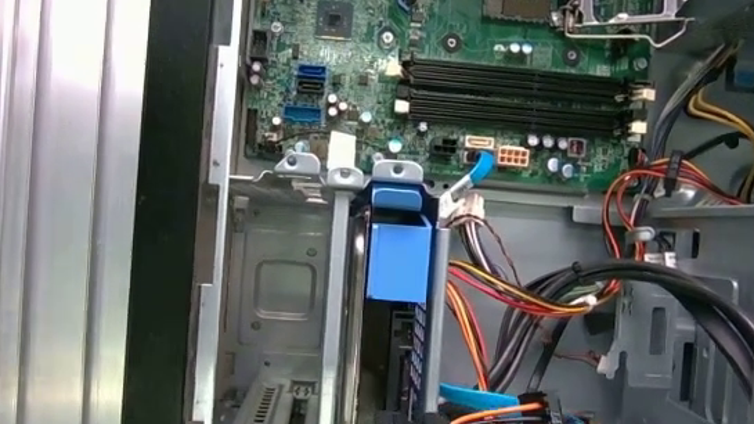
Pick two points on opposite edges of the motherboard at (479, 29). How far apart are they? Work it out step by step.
Real span ≈ 24.6 cm
Opposite edges: (253, 14), (646, 41)
Span in the image = √((646 − 253)² + (41 − 14)²) = 394 px
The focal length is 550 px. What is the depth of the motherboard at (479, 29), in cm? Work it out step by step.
Depth = focal length × real span ÷ span in the image = 550 × 24.6 ÷ 394 = 34.3 cm
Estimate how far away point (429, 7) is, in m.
0.339
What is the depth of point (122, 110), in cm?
34.6
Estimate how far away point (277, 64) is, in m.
0.334
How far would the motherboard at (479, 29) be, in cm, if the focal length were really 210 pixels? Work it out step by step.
Depth = focal length × real span ÷ span in the image = 210 × 24.6 ÷ 394 = 13.1 cm
